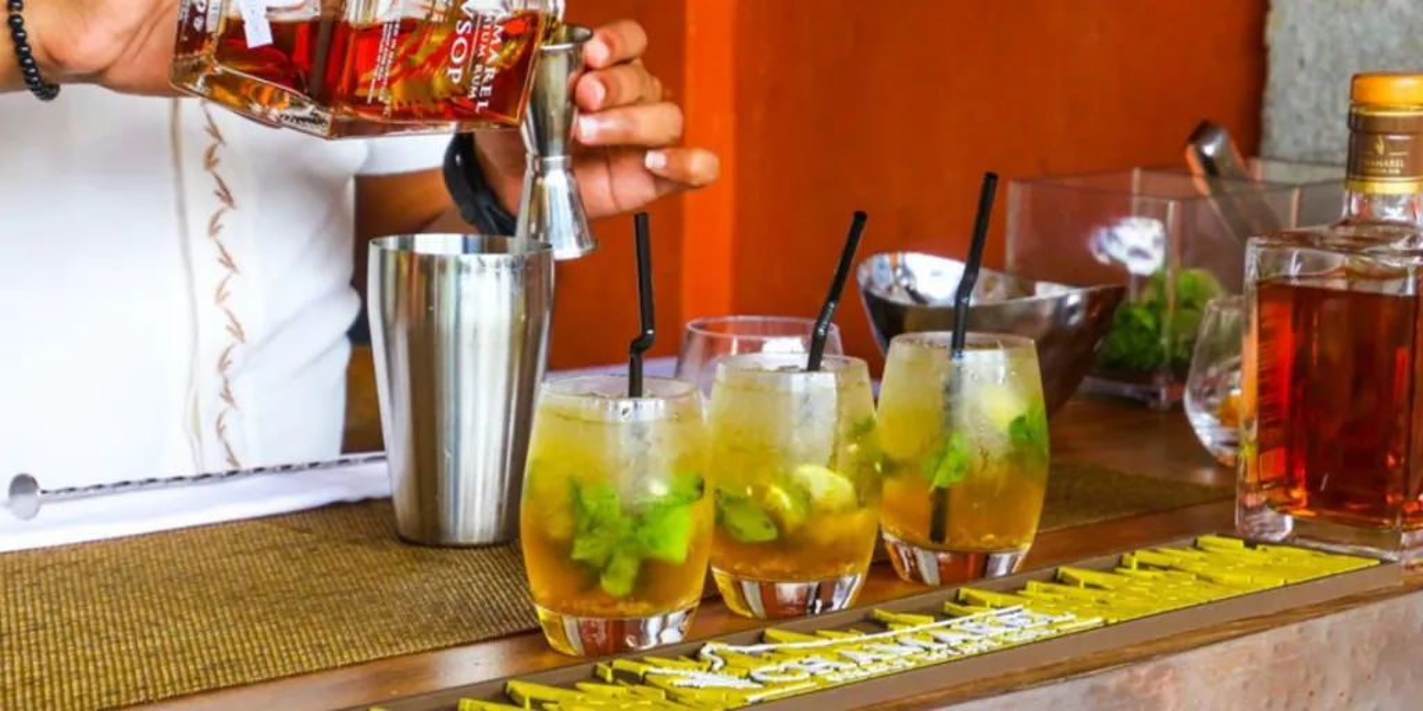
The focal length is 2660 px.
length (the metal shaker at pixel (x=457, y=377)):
15 centimeters
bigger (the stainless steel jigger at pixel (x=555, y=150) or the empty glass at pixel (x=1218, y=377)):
The stainless steel jigger
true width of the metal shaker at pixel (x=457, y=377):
8 centimeters
